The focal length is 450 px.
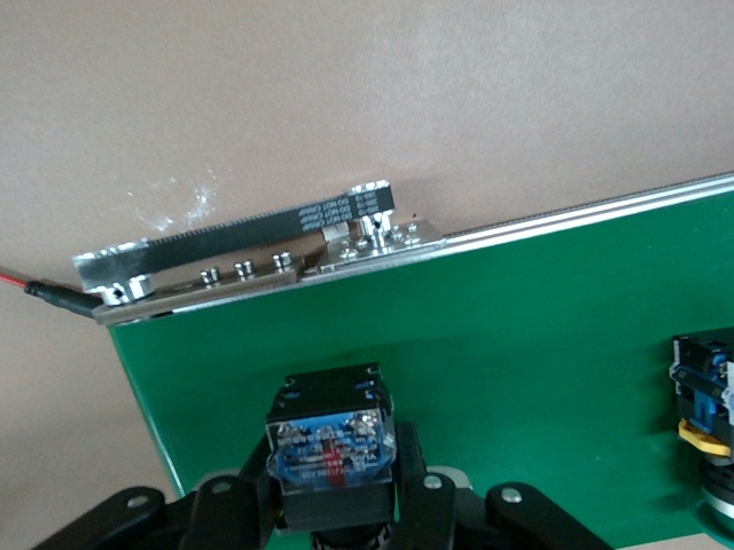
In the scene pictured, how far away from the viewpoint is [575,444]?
0.181 metres

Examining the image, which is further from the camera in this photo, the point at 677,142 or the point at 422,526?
the point at 677,142

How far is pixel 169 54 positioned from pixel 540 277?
19.2 cm

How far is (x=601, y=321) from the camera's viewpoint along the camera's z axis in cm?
16.9

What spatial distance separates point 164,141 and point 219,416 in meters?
0.133

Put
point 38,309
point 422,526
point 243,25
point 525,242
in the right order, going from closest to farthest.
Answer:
point 422,526 < point 525,242 < point 243,25 < point 38,309

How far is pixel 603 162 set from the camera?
0.726 ft

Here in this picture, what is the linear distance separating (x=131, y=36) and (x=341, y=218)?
0.131 metres

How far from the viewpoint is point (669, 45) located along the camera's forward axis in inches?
8.23

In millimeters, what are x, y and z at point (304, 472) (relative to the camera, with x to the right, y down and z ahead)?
(-19, 56, 129)

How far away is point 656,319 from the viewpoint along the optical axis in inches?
6.66

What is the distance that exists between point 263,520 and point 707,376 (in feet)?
0.538

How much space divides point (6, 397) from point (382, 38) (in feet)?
0.907

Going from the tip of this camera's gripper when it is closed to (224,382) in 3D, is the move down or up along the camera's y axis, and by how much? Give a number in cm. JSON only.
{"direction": "up", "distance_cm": 2.2}

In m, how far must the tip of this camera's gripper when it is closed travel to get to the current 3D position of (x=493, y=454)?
0.064

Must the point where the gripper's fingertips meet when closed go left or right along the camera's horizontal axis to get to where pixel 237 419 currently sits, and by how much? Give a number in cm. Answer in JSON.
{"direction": "left", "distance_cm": 4.3}

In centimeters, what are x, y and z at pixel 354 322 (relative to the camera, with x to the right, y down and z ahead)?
(-0.6, 1.6, 16.7)

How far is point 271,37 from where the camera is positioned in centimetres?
20.3

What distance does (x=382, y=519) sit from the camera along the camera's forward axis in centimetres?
13.3

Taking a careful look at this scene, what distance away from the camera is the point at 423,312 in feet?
0.546

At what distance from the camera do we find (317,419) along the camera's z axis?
0.127 metres

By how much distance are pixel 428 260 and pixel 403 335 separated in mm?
30

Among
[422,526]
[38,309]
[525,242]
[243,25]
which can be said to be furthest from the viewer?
[38,309]

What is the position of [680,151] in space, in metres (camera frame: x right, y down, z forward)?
(0.156, -0.065, 0.221)

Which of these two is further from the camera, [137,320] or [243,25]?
[243,25]

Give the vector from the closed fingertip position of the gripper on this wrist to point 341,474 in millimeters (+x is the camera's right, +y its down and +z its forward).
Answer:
(2, -5, -35)
